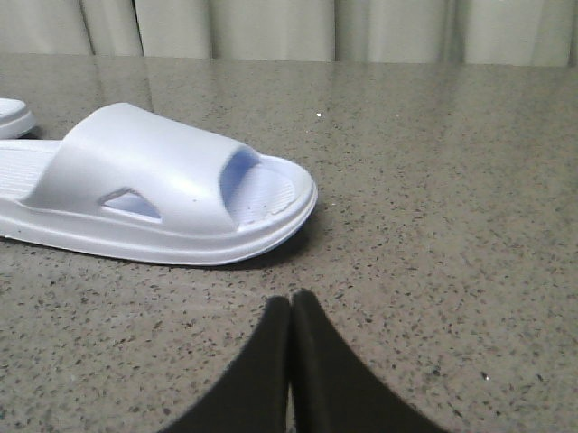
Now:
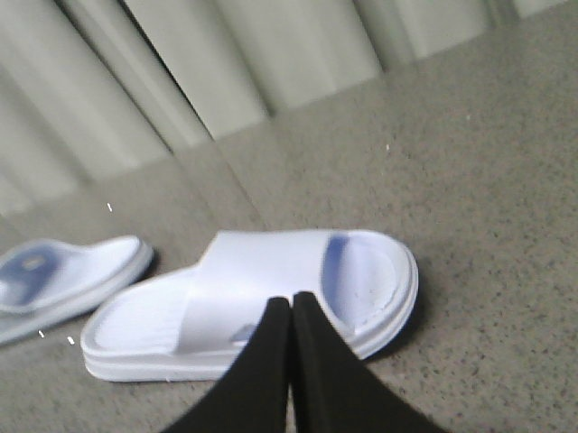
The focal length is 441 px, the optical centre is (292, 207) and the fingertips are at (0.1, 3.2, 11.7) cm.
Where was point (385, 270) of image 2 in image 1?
[285, 191]
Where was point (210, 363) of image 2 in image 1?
[66, 226]
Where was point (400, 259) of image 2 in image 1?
[304, 182]
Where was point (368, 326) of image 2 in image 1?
[254, 226]
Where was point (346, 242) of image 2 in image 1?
[255, 164]
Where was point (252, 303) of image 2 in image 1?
[134, 172]
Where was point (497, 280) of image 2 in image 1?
[382, 234]
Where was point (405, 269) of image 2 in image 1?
[307, 189]
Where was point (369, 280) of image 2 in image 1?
[266, 198]
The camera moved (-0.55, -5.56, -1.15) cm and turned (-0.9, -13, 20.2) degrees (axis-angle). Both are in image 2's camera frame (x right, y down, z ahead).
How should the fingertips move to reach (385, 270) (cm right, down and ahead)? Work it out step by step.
Match in image 1: (285, 191)
Lens distortion: small
Corrected for the turn = (285, 191) rotated by (0.9, 13, -20.2) degrees = (378, 169)
Parallax in y = 169 − 270 = -101 px
Pixels from centre = 169 − 207 = -38 px
Depth = (focal length × move down − pixels from centre × move ahead) / parallax = (441 × (-5.56) − (-38) × (-1.15)) / (-101) = (-2451.96 − 43.7) / (-101) = -2495.66 / (-101) = 24.7 cm
Right of the camera = (x − centre x) × depth / focal length = (385 − 292) × 24.7 / 441 = 5.2 cm
Down from the camera = (y − centre y) × depth / focal length = (270 − 207) × 24.7 / 441 = 3.5 cm
Offset = (right, down, depth) − fingertips = (5.2, 3.5, 24.7) − (0.1, 3.2, 11.7) = (5.1, 0.3, 13.0) cm
Between the fingers? no
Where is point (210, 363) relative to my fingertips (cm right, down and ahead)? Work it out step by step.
Match in image 1: (66, 226)
Lens distortion: small
Corrected for the turn = (66, 226) rotated by (0.9, 13, -20.2) degrees = (196, 272)
Parallax in y = 272 − 363 = -91 px
Pixels from centre = 272 − 207 = 65 px
Depth = (focal length × move down − pixels from centre × move ahead) / parallax = (441 × (-5.56) − 65 × (-1.15)) / (-91) = (-2451.96 − (-74.75)) / (-91) = -2377.21 / (-91) = 26.1 cm
Right of the camera = (x − centre x) × depth / focal length = (210 − 292) × 26.1 / 441 = -4.9 cm
Down from the camera = (y − centre y) × depth / focal length = (363 − 207) × 26.1 / 441 = 9.2 cm
Offset = (right, down, depth) − fingertips = (-4.9, 9.2, 26.1) − (0.1, 3.2, 11.7) = (-5.0, 6.0, 14.4) cm
Between the fingers? no
